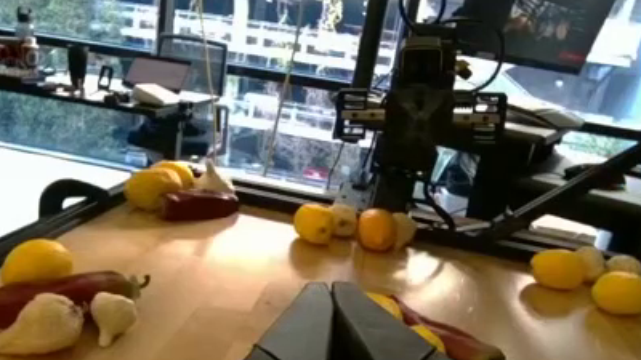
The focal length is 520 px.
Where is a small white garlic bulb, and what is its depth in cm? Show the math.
Position in the image: (111, 308)
Edge pixels: (108, 293), (119, 335)
Apparent size = sqrt((119 - 108)**2 + (335 - 293)**2) = 43 px
Real size ~ 3.4 cm
Depth = focal length * real size / apparent size = 520 * 3.4 / 43 = 41.1 cm
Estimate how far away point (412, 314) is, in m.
0.468
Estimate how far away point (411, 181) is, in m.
0.728
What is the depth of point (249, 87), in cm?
341.1
